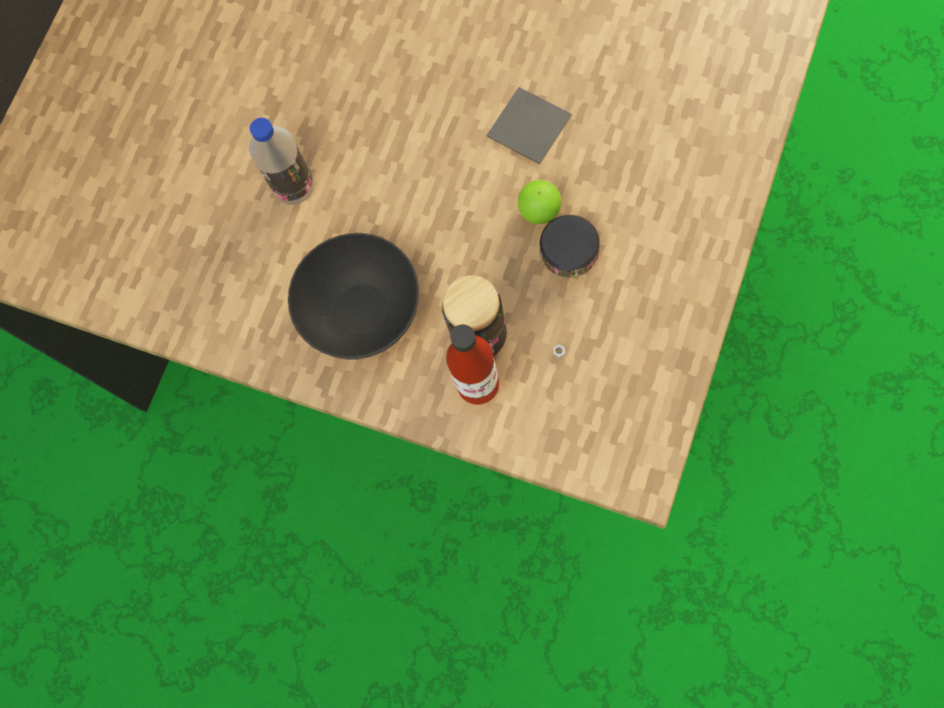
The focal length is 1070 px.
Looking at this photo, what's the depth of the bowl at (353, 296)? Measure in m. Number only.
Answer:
1.55
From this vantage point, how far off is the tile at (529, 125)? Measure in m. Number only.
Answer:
1.60
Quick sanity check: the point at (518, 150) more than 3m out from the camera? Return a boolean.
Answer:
False
